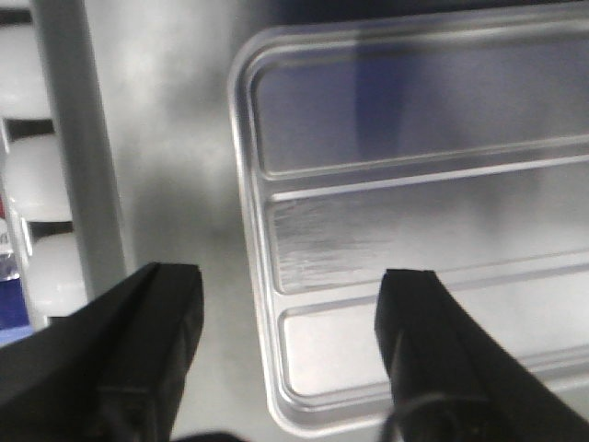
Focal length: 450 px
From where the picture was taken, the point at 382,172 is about 16 centimeters away.
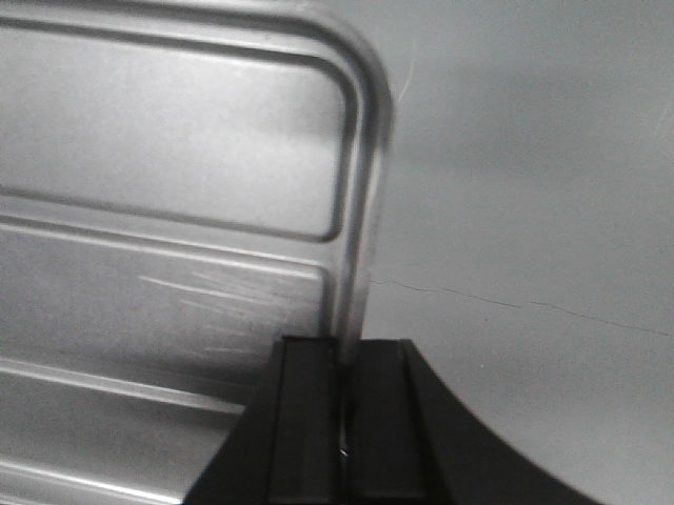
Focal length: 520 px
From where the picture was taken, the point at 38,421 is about 14 centimeters away.
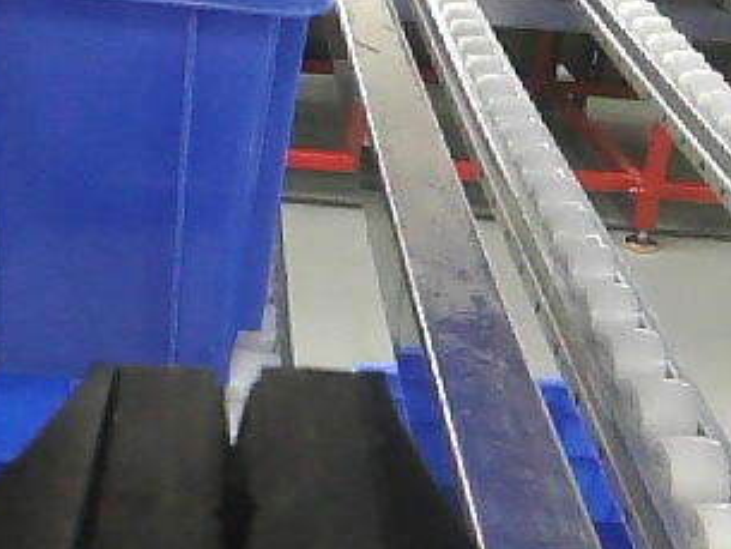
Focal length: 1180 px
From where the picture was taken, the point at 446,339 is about 47 centimeters away.
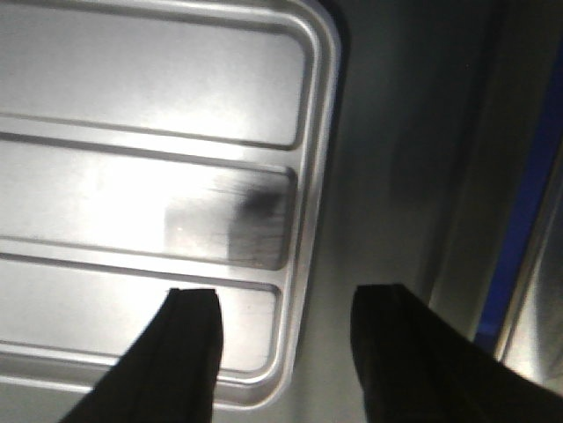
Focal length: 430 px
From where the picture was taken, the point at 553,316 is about 15 centimeters away.
